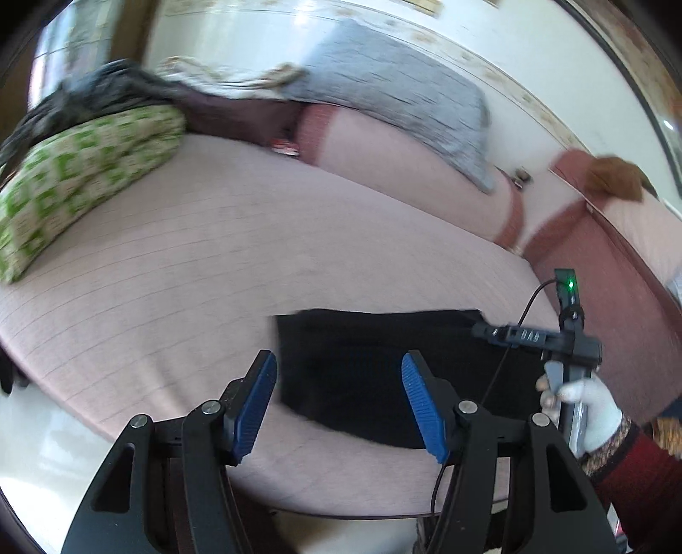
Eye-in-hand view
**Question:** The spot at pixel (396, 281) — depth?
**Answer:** 420mm

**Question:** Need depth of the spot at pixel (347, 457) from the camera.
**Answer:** 205mm

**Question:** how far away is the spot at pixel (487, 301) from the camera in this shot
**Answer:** 487mm

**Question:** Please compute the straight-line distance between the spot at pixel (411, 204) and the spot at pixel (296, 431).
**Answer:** 707mm

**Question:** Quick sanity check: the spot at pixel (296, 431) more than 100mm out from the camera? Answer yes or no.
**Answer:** yes

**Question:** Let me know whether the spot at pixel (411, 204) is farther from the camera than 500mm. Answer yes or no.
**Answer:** yes

